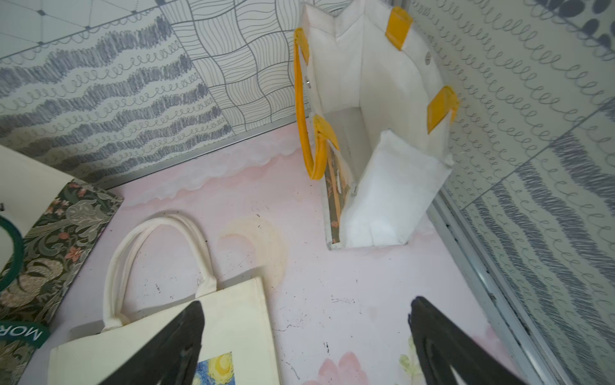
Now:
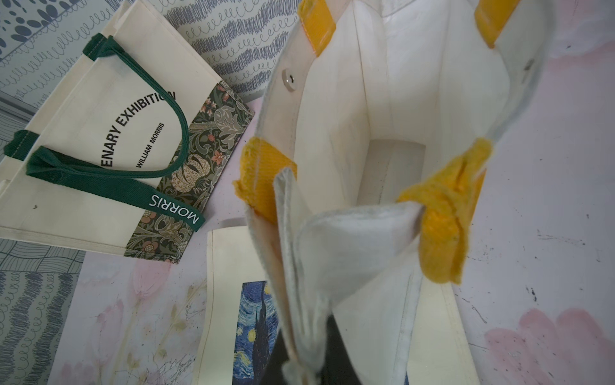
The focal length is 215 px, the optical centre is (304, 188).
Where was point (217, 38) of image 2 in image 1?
[68, 136]
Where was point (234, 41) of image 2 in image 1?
[91, 138]
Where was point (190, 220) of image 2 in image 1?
[30, 337]
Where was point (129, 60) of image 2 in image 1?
out of view
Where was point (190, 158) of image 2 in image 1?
[31, 265]
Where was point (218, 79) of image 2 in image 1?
[69, 178]
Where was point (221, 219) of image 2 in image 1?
[74, 325]
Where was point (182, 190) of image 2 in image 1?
[17, 305]
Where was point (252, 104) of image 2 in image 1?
[121, 189]
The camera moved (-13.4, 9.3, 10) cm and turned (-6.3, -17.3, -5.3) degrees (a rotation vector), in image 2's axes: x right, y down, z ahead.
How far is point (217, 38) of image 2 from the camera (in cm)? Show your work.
In image 1: (68, 136)
Lens distortion: small, but non-square pixels can throw off triangulation
Estimated depth ≈ 42.3 cm
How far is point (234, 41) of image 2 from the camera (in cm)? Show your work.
In image 1: (91, 138)
Lens distortion: small, but non-square pixels can throw off triangulation
Estimated depth ≈ 43.1 cm
